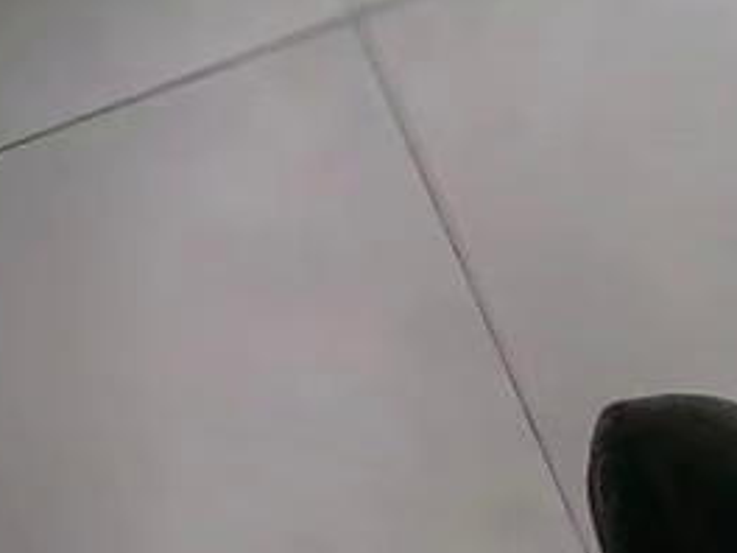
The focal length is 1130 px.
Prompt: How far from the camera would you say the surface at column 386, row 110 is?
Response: The surface at column 386, row 110 sits about 0.635 meters away.

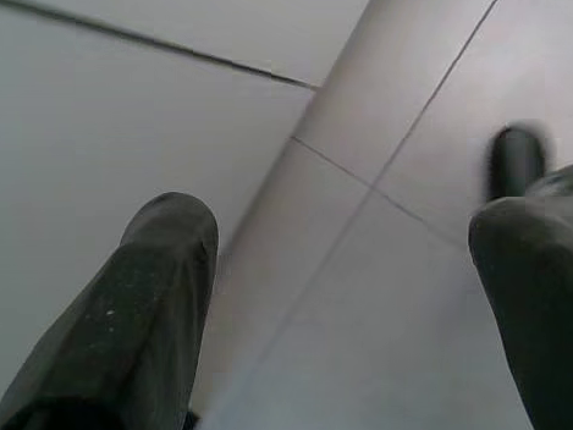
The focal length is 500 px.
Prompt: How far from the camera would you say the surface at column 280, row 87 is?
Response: The surface at column 280, row 87 sits about 0.463 meters away.

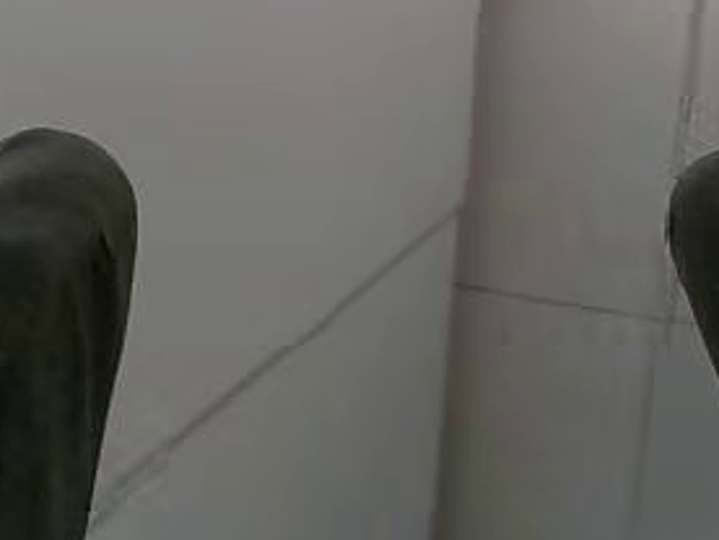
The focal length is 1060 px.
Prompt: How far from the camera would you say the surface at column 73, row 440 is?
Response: The surface at column 73, row 440 sits about 0.079 meters away.

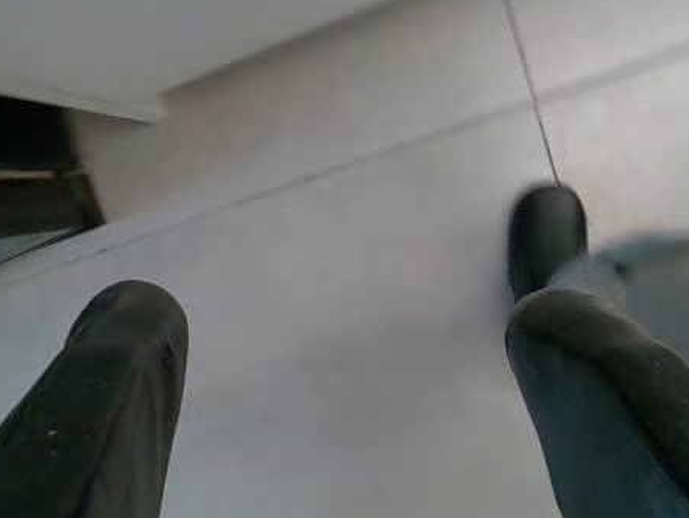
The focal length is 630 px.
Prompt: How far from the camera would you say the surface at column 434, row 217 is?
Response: The surface at column 434, row 217 sits about 0.602 meters away.

